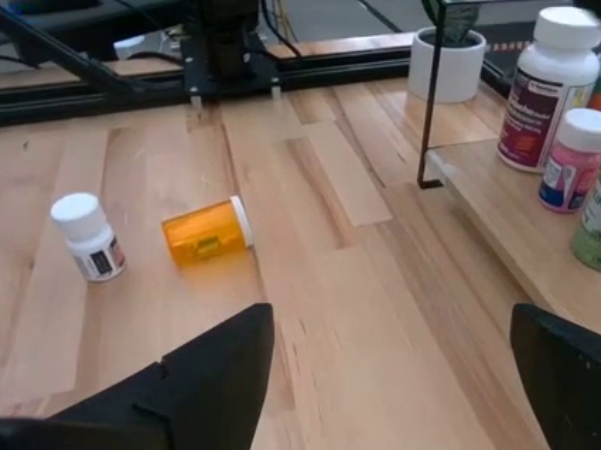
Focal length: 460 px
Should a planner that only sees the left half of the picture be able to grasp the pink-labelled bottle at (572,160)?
no

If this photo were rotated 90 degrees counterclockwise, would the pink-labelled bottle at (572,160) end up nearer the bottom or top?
top

